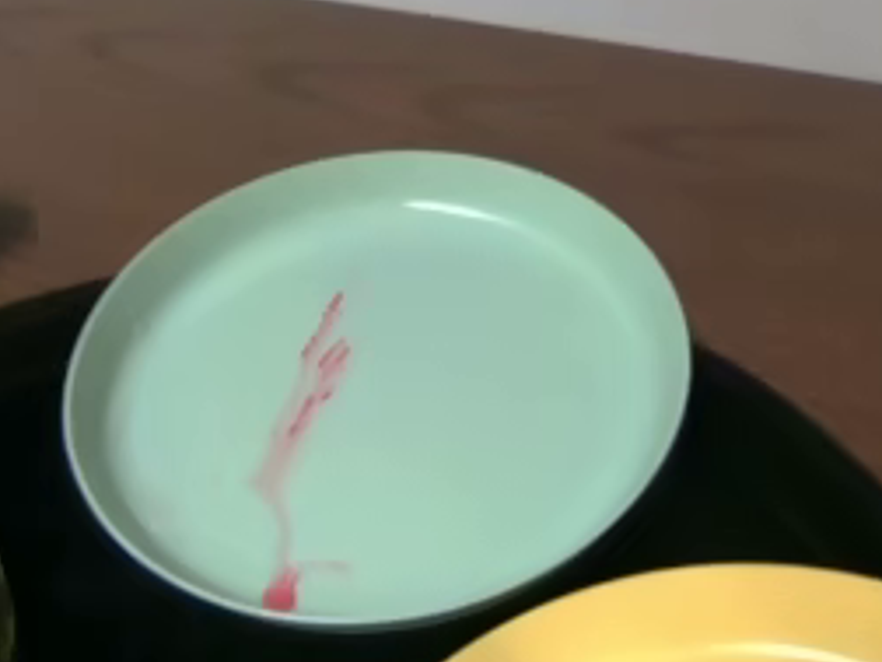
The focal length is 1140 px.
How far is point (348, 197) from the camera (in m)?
0.394
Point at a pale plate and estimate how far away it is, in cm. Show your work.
Position in the image: (439, 415)
Endpoints: (68, 450), (682, 327)
Apparent size = √((682 − 68)² + (450 − 327)²) = 626 px
Physical size ≈ 17.9 cm
Depth = focal length × physical size ÷ apparent size = 1140 × 17.9 ÷ 626 = 32.6 cm
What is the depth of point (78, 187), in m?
0.478
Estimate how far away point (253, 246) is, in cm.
37.9
